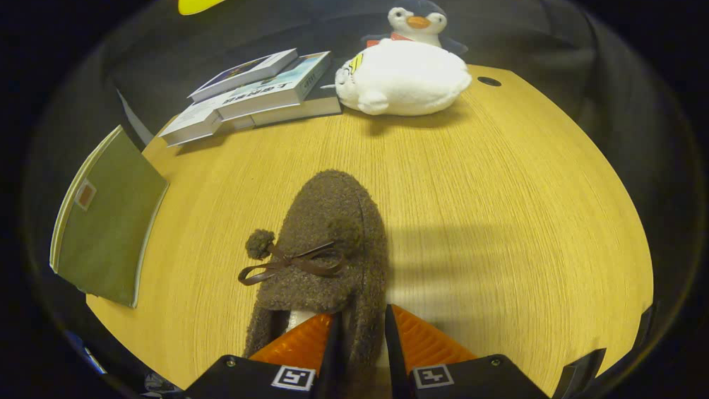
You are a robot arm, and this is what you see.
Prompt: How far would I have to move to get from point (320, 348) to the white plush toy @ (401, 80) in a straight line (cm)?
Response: about 31.1 centimetres

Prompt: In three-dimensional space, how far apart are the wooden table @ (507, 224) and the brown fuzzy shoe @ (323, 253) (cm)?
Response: about 18.1 centimetres

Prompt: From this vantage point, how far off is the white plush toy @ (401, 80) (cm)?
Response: about 25.1 centimetres

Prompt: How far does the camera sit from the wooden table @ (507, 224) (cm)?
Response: about 19.5 centimetres

